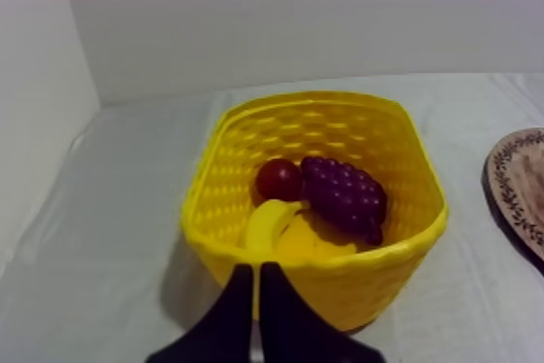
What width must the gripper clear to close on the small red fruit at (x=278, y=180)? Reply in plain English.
0.049 meters

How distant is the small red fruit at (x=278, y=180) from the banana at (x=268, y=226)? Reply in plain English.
Somewhere around 0.065 meters.

